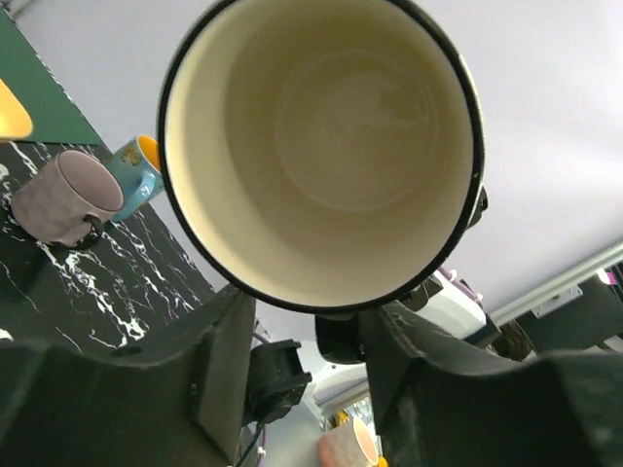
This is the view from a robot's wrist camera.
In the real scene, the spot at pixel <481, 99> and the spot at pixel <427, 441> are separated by 30 inches, point to point.
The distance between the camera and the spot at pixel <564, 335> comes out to 33 inches.
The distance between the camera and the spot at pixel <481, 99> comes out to 27 inches.
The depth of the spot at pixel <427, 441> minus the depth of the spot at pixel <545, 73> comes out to -24 inches.
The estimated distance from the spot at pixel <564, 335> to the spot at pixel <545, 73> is 22 inches.
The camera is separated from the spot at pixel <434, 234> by 4 inches.
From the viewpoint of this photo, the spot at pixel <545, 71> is 27 inches away.
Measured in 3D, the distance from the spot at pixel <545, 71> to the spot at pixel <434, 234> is 29 inches.
